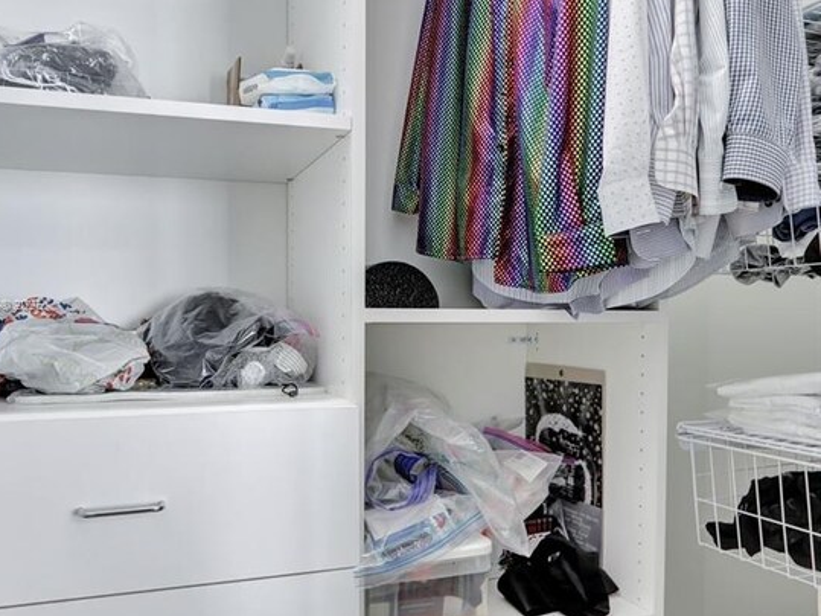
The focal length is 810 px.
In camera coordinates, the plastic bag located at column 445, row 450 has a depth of 126.4 cm.
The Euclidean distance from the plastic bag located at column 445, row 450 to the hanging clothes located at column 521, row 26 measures 62.8 cm.
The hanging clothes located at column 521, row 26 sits 105.8 cm from the camera.
